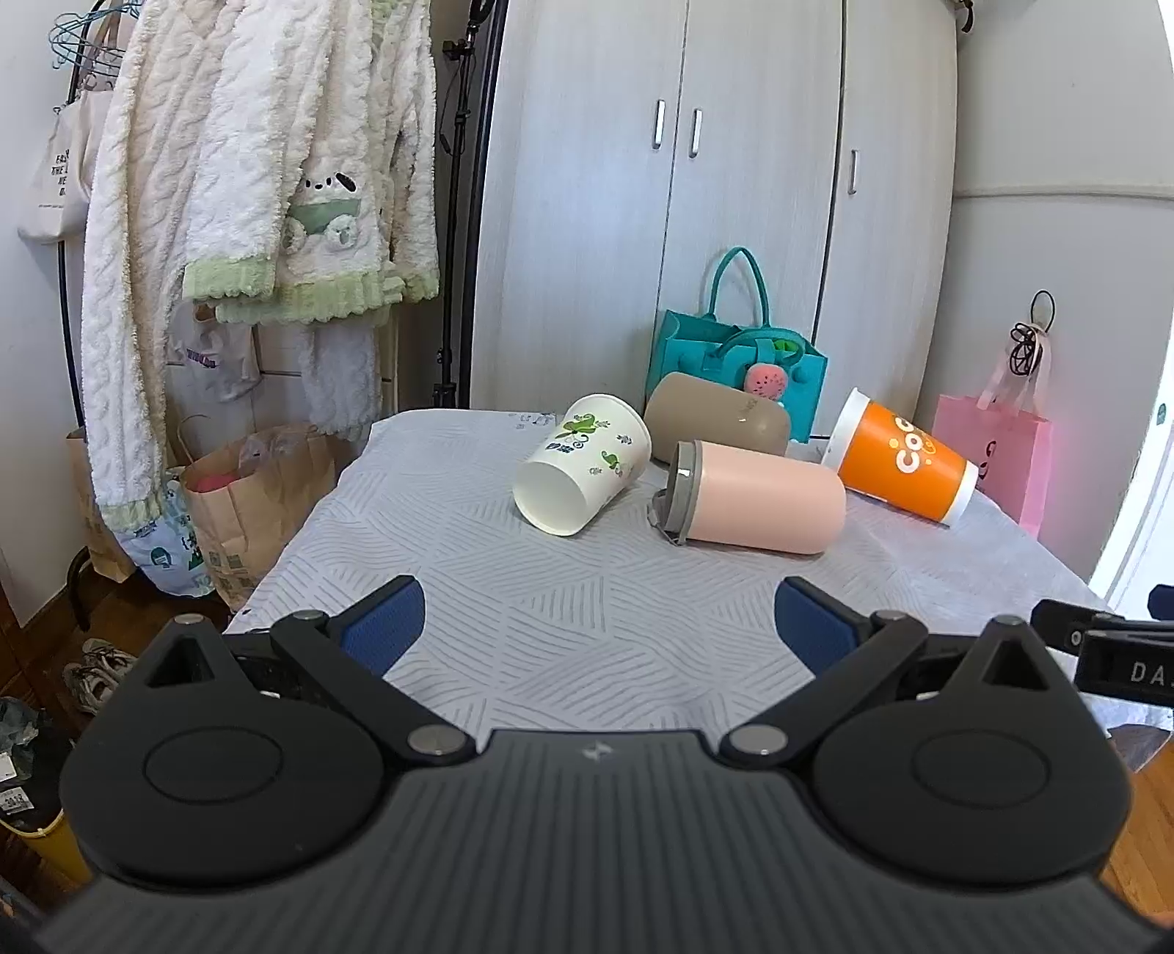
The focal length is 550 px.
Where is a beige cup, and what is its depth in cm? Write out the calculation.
Position in the image: (723, 494)
Endpoints: (742, 545), (758, 453)
Size in pixels = √((758 − 742)² + (545 − 453)²) = 93 px
Real size ≈ 5.9 cm
Distance from the camera = focal length × real size / size in pixels = 550 × 5.9 / 93 = 34.9 cm
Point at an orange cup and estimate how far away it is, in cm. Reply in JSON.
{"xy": [886, 459], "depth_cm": 41.3}
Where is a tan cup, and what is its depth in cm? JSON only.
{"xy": [687, 409], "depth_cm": 42.3}
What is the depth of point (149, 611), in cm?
93.8
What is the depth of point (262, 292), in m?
0.507
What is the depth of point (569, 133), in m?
0.880
